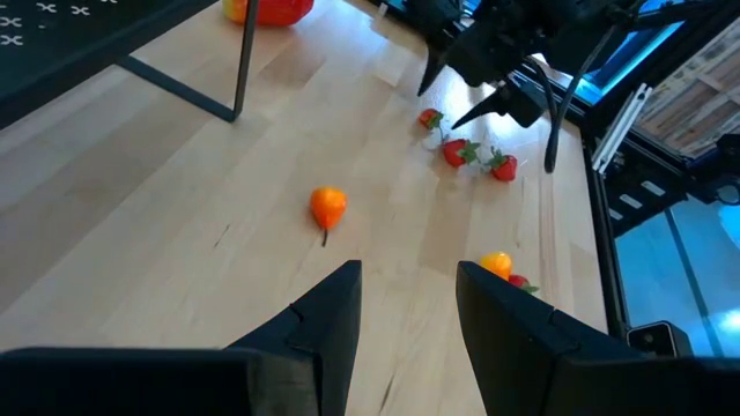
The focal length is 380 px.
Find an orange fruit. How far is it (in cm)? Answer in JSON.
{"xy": [497, 258], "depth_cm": 36.2}
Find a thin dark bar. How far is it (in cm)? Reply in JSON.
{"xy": [697, 294], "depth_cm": 209.0}
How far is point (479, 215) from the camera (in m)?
0.426
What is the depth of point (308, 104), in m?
0.417
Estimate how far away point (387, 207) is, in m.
0.378
